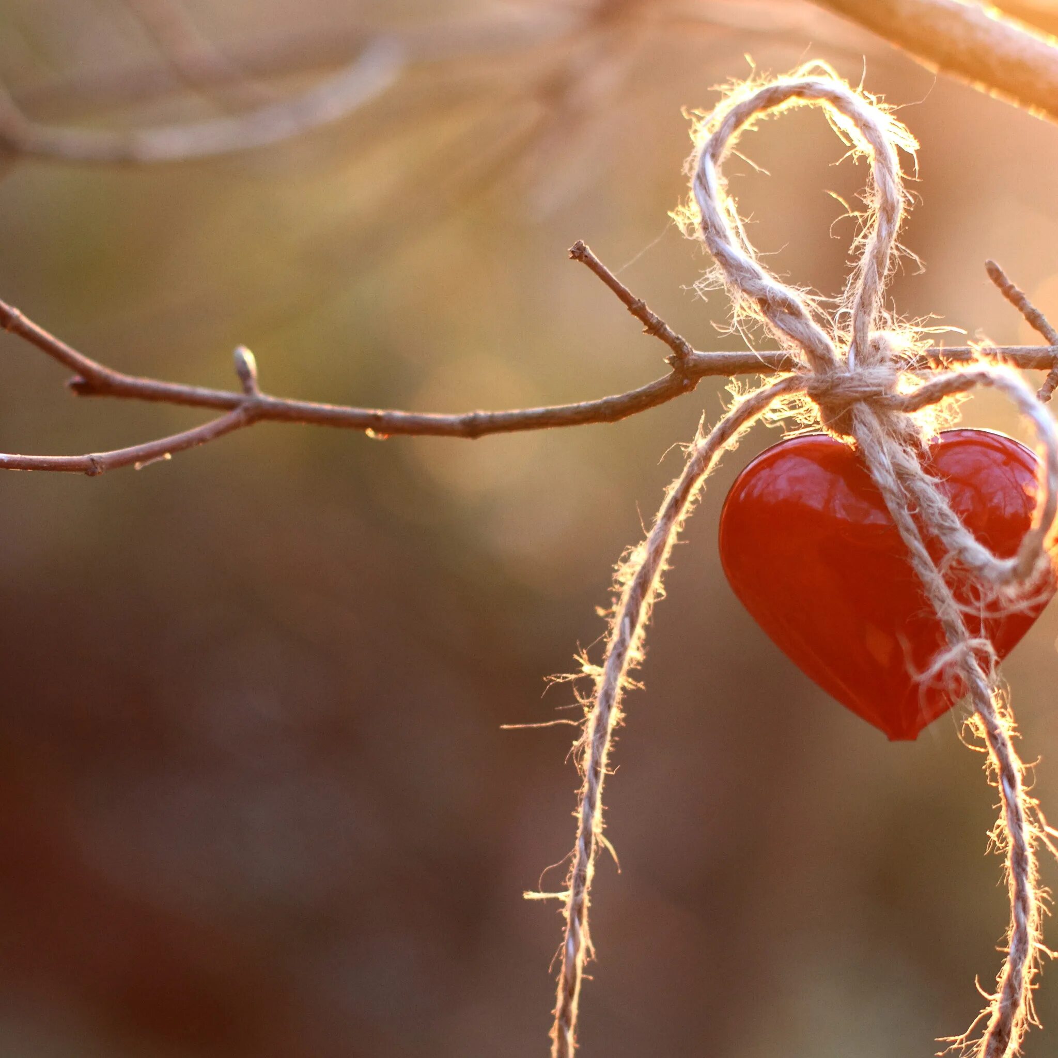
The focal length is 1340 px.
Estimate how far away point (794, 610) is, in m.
0.177
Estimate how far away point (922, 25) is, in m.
0.194
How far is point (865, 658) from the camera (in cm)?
17.6
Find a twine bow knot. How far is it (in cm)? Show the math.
Position in the image: (853, 393)
Edges: (813, 403), (898, 381)
Apparent size = √((898 - 813)² + (403 - 381)²) = 88 px
Actual size ≈ 1.1 cm
Depth = focal length × actual size / apparent size = 1340 × 1.1 / 88 = 16.8 cm
